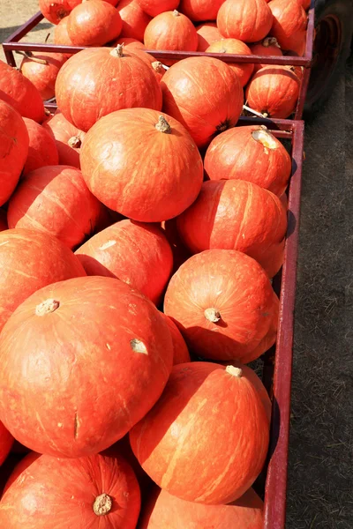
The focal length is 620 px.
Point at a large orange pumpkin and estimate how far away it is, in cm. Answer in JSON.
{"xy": [202, 435], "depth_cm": 119.1}
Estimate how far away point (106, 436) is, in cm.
115.2
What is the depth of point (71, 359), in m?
1.125
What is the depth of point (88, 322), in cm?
115.9
